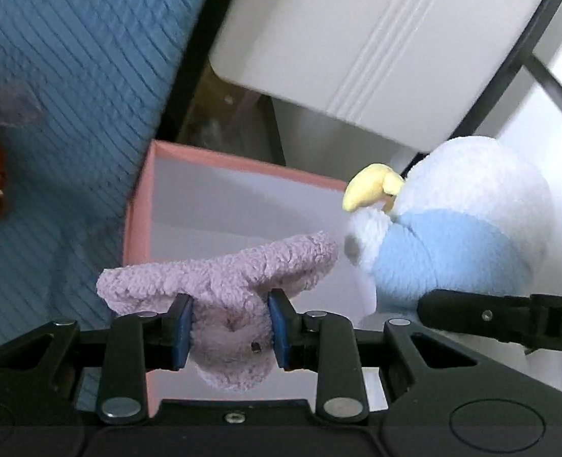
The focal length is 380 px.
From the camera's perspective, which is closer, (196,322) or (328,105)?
(196,322)

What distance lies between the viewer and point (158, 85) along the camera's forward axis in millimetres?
301

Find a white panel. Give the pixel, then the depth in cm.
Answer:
[388, 2], 31.6 cm

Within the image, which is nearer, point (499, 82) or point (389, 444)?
point (389, 444)

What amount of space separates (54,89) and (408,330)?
0.343 metres

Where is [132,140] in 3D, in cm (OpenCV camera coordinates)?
(-14.0, -8.3, 33.6)

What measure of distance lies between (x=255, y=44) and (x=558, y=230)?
1.428ft

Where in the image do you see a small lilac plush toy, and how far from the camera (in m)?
[226, 287], 0.131 m

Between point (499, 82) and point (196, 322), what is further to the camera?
point (499, 82)

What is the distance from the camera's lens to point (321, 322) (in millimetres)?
99

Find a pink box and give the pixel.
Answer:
(155, 170)

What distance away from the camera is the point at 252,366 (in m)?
0.129

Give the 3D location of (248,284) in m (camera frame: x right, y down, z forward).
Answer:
(-0.012, 0.020, 0.136)

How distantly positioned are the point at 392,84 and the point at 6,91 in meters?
0.402

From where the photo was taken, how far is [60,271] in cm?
34.1

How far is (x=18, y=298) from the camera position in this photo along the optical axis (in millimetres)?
303

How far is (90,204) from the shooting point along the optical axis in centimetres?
38.5

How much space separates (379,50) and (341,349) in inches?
13.97

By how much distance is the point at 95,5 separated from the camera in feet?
0.791

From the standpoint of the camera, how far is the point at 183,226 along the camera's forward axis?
404mm
